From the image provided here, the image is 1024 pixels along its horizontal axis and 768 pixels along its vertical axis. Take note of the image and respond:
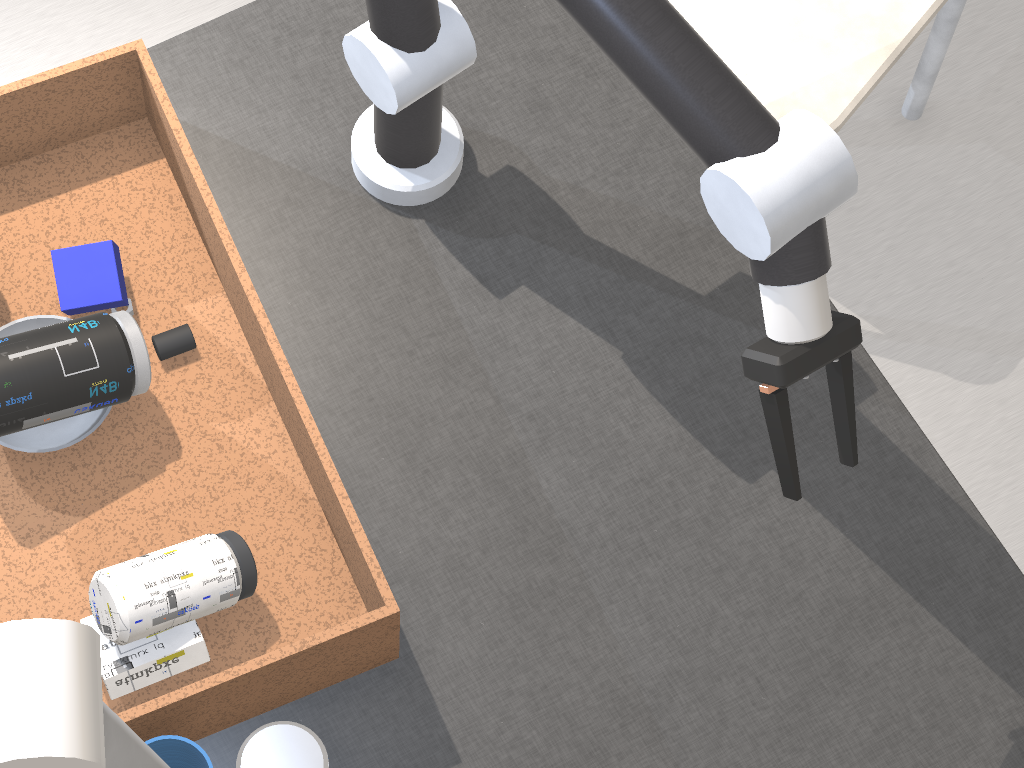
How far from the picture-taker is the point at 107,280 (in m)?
2.117

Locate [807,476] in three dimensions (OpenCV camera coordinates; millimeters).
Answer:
(267, 84, 2149)

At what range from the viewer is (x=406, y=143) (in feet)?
7.160

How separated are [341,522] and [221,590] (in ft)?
0.380

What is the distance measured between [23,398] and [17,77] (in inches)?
46.49

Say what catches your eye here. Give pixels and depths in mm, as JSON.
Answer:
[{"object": "jar", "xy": [172, 586], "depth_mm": 1973}]

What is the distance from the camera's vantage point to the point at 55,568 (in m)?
2.072

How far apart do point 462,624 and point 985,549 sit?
1.554 feet

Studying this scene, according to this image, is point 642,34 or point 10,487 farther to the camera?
point 10,487

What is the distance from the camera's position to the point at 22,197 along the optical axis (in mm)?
2226

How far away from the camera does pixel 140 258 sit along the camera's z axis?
7.235 ft

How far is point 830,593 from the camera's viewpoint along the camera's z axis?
6.897 feet

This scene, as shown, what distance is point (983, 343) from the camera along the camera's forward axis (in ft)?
9.845

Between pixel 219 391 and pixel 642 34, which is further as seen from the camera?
pixel 219 391

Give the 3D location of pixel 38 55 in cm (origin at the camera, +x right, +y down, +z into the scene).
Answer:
(-61.9, -42.9, 311.0)

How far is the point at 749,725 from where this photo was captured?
2.047 metres

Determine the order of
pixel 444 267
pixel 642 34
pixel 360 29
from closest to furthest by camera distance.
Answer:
pixel 642 34 → pixel 360 29 → pixel 444 267

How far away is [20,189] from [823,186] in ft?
2.731
